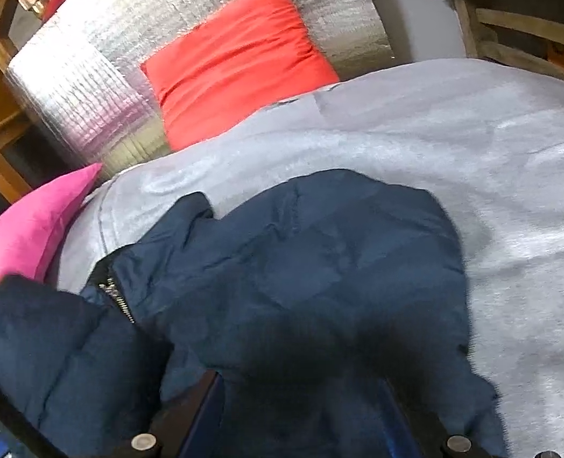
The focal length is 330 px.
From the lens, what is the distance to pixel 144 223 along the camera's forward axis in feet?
1.693

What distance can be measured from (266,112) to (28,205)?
19.83 inches

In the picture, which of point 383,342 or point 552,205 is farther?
point 552,205

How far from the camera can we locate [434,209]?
0.185 m

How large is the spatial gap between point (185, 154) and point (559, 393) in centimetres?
64.5

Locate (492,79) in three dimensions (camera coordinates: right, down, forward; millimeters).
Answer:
(268, -213, 342)

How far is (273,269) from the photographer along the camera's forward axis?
0.226m

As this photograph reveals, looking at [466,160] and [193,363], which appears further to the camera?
[466,160]

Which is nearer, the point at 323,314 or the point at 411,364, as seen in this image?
the point at 411,364

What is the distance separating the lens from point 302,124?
462mm

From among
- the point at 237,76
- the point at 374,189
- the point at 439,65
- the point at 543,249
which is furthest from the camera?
the point at 237,76

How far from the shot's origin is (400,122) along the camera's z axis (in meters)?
0.345

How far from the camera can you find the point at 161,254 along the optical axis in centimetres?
30.6

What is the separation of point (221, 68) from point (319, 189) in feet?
1.827

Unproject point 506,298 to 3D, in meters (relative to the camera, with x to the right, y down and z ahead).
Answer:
(0.129, 0.035, 0.156)

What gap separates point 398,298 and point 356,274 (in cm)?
3.2

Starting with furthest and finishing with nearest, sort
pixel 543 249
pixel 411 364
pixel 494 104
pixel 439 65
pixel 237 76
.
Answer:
pixel 237 76, pixel 439 65, pixel 494 104, pixel 543 249, pixel 411 364

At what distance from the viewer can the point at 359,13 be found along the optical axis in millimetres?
690

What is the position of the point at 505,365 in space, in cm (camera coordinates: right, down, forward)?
(11.5, 6.5, 13.1)

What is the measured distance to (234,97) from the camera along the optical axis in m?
0.652

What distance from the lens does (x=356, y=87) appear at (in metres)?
0.506

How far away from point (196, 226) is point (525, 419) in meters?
0.303

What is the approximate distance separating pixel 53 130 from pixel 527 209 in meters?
1.158
